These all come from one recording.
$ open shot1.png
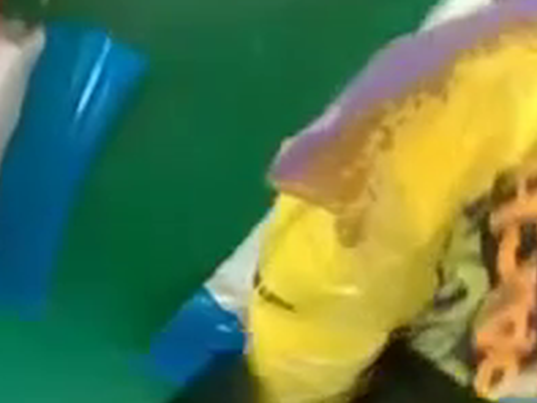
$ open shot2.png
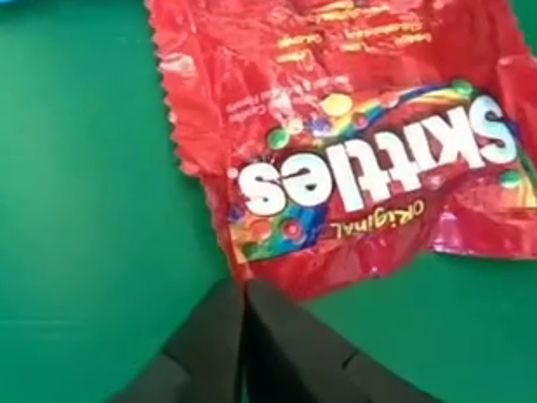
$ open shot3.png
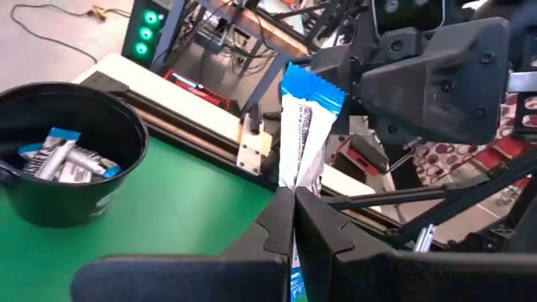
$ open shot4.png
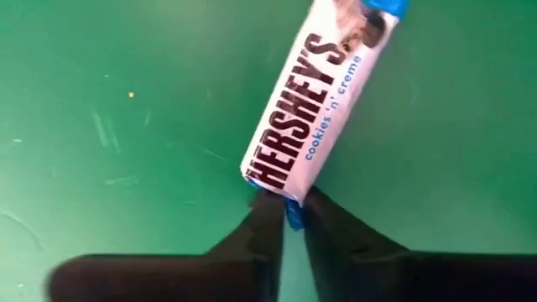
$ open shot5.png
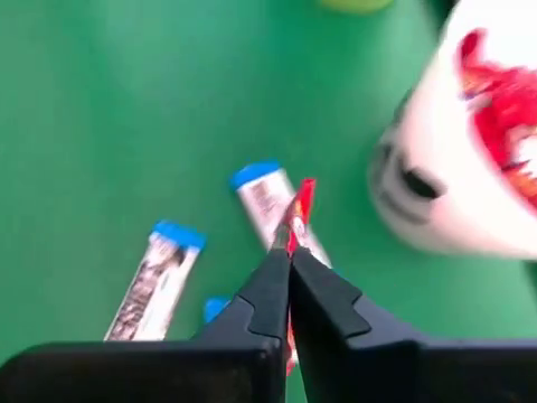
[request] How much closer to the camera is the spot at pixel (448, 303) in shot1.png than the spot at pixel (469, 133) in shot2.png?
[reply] 2.3 centimeters.
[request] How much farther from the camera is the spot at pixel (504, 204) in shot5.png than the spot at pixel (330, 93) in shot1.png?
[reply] 2.8 centimeters.
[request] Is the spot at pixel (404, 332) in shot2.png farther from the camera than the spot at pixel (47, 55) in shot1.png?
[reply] Yes.
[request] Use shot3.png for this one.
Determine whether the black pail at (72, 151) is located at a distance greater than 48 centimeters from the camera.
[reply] No.
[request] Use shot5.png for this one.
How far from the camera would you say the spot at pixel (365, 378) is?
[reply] 5.2 centimeters.
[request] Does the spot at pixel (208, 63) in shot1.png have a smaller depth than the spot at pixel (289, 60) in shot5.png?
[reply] Yes.
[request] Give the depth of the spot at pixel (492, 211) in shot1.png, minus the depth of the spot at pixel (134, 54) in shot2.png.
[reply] -2.1 centimeters.
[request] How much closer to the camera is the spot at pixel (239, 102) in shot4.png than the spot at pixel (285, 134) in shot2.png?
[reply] 2.6 centimeters.
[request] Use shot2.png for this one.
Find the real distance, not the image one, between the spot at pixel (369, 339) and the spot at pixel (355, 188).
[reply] 3.1 centimeters.
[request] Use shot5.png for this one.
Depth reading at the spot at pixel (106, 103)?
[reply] 24.2 centimeters.
